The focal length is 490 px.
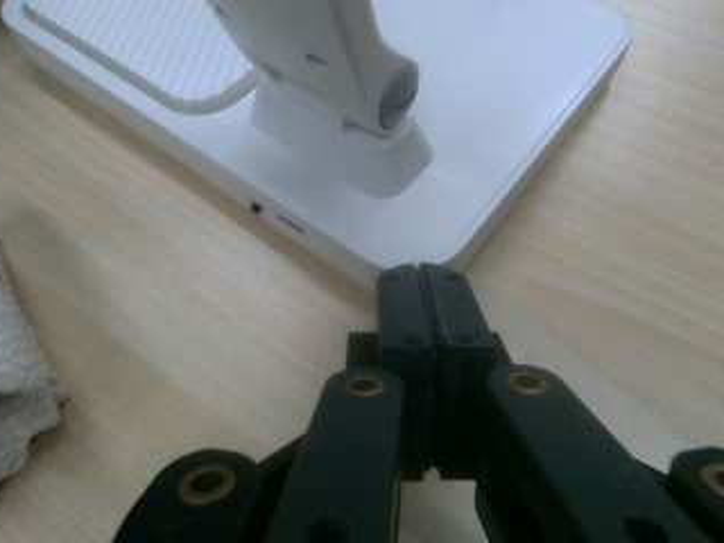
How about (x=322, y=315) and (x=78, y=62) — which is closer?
(x=322, y=315)

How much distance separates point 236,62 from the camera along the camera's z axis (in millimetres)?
144

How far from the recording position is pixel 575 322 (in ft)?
0.387

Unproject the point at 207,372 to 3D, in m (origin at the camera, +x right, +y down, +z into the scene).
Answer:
(-0.037, 0.024, 0.117)

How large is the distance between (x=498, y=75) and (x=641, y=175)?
0.050 metres

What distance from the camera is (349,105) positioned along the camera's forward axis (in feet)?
0.343

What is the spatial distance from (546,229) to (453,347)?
0.072 metres

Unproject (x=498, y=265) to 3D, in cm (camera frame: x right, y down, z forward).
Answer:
(3.5, -0.1, 12.6)

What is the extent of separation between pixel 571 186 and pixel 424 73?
0.172 ft

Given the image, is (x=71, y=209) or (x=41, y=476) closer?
(x=41, y=476)

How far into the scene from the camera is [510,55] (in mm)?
142

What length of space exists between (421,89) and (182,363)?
96 millimetres

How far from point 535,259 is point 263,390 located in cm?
7.5

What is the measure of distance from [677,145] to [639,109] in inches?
0.66

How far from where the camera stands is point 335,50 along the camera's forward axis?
0.088 metres

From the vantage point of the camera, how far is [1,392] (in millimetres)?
102

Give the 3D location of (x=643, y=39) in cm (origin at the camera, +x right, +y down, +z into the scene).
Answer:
(9.6, -7.9, 16.4)

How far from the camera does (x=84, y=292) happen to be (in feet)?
0.424

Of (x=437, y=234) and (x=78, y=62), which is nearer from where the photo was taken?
(x=437, y=234)

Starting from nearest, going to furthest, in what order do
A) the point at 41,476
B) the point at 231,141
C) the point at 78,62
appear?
the point at 41,476 < the point at 231,141 < the point at 78,62

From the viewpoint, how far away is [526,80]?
13.7 cm

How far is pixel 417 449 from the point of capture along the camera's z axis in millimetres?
75

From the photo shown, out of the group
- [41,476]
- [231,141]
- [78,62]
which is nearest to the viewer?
[41,476]
